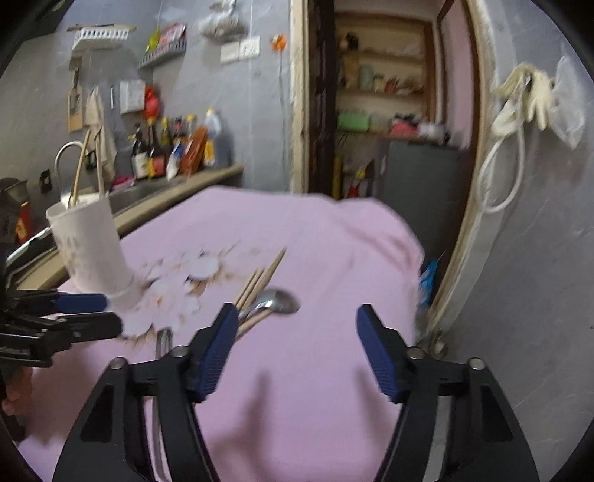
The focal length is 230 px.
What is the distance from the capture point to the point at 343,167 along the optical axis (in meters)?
1.828

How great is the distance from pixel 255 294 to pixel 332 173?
153.6 cm

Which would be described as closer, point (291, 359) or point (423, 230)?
point (291, 359)

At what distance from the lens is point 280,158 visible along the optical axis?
0.824 meters

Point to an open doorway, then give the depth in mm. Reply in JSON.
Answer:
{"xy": [382, 104], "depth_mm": 1620}

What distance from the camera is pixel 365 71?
148.7 centimetres

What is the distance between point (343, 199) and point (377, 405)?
1892 mm

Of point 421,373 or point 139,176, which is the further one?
point 139,176

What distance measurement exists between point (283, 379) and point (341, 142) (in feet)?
6.914

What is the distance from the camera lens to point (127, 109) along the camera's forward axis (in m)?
0.662

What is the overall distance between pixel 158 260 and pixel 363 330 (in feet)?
1.010

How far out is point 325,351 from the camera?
17.5 cm

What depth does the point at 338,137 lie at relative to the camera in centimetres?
190.1

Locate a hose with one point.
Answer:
[520,147]

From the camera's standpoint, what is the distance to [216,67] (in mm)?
679

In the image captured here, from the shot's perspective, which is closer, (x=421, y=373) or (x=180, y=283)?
(x=421, y=373)

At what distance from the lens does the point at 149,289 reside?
9.45 inches

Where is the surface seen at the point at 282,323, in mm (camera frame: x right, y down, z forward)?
(-12, 71, 206)

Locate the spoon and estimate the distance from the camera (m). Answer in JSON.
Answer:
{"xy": [277, 300], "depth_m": 0.232}

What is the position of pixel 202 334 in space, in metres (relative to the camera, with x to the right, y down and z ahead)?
(-0.040, 0.038, 0.089)
